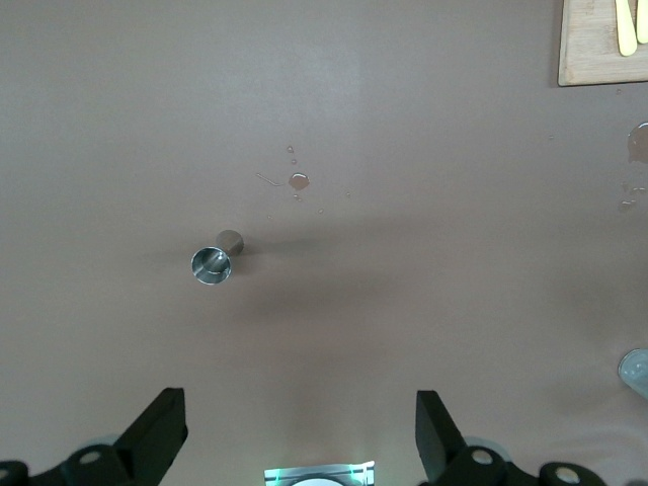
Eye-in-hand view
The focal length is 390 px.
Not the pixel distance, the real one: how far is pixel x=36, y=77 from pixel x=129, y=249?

0.250 m

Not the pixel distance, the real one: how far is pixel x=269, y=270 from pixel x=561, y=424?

0.605 m

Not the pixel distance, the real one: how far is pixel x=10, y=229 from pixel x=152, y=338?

0.253 m

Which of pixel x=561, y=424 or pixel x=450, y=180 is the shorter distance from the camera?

pixel x=450, y=180

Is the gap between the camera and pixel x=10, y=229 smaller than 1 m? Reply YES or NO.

YES

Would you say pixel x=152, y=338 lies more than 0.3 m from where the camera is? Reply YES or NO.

YES

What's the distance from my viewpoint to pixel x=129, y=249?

0.576 m

